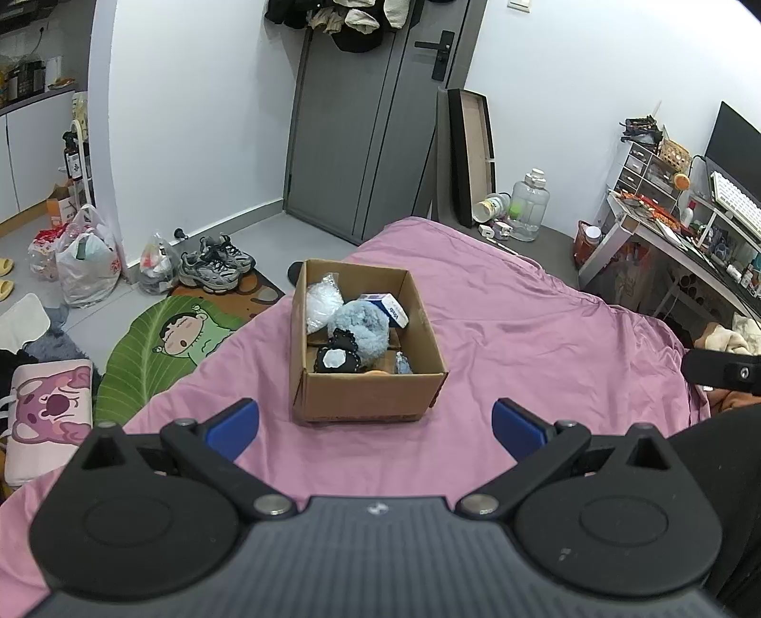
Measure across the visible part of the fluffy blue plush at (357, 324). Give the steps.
Actual size ≈ 8.1 cm
Opposite edges: (339, 308), (385, 349)
Apparent size = √((385 - 339)² + (349 - 308)²) = 62 px
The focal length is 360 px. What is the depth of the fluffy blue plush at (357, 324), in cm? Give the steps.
Distance = focal length × actual size / apparent size = 360 × 8.1 / 62 = 47.0 cm
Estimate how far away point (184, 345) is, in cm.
102.6
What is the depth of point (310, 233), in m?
1.731
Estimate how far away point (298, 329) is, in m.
0.424
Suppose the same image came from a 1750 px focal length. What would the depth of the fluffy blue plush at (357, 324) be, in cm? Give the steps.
Distance = focal length × actual size / apparent size = 1750 × 8.1 / 62 = 228.6 cm
